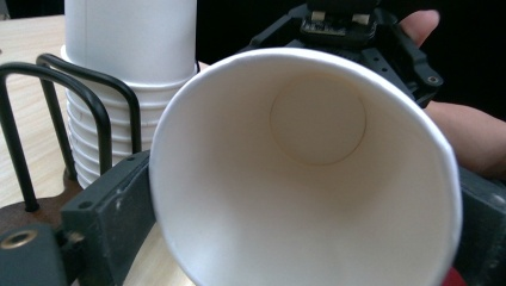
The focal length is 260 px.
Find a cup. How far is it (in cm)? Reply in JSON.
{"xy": [310, 179], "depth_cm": 12.9}
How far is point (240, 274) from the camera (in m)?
0.082
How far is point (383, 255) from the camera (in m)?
0.072
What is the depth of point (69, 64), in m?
0.149
